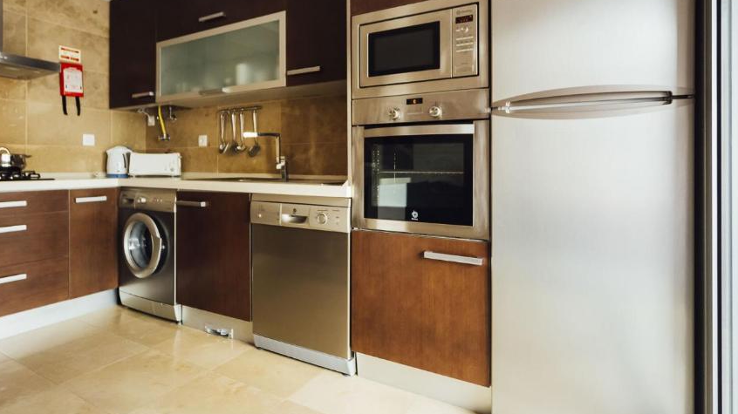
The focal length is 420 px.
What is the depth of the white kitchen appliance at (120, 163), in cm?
328.7
